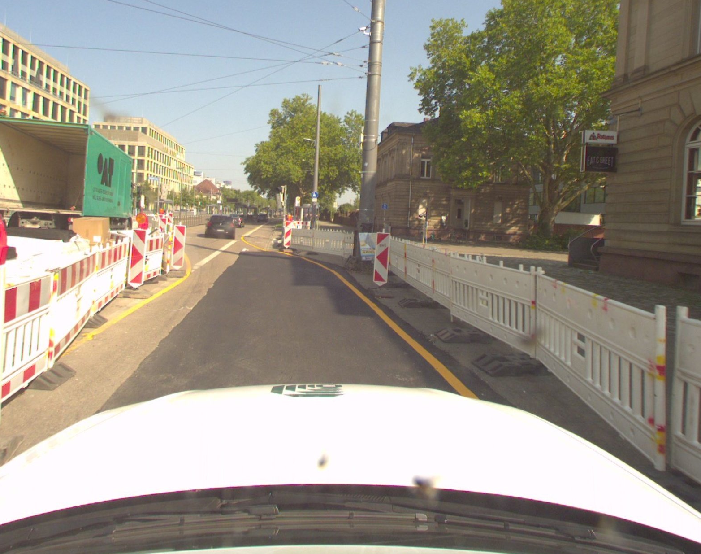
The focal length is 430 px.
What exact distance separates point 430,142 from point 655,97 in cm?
2466

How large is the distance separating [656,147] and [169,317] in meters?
13.8

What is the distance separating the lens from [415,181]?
4138 centimetres

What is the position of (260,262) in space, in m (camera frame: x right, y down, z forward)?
(-3.06, -0.50, 14.21)

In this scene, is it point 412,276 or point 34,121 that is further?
point 34,121

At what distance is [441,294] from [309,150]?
48.4 metres

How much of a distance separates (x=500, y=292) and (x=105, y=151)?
499 inches

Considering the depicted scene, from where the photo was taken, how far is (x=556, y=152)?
130ft

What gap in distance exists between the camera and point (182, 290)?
9.04 metres

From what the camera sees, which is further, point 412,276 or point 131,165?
point 131,165

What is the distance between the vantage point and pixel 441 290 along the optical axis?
8.01 metres

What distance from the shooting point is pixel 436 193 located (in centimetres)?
4178

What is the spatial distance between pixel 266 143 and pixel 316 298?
51426 millimetres

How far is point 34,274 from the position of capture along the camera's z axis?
2.80 meters

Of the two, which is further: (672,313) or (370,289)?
(370,289)

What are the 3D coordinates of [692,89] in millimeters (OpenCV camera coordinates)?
(8689, -4810, 11762)

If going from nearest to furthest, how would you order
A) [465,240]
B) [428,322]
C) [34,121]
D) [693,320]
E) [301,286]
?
[693,320], [428,322], [301,286], [34,121], [465,240]

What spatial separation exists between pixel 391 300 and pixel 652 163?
949 cm

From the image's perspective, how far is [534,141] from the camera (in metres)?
31.9

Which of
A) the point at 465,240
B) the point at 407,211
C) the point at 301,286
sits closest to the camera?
the point at 301,286

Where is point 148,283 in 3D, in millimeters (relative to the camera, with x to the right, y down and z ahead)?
(-4546, 163, 9355)

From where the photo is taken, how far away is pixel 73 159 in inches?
637

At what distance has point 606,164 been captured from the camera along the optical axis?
14.3m
